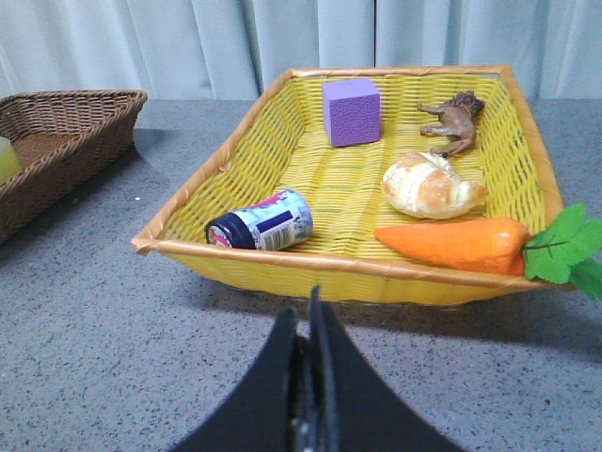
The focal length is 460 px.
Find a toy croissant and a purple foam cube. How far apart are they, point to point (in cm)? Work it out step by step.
Toy croissant: at (432, 185), depth ≈ 40.2 cm
Purple foam cube: at (350, 111), depth ≈ 53.8 cm
Difference across the image ≈ 10.9 cm
Depth difference = 53.8 − 40.2 = 13.6 cm
Total distance = √(difference across the image² + depth difference²) = √(10.9² + 13.6²) = 17.4 cm
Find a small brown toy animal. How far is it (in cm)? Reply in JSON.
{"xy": [452, 121], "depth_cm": 52.8}
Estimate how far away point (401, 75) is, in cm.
58.6
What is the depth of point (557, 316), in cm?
32.8
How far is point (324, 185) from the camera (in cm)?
50.7
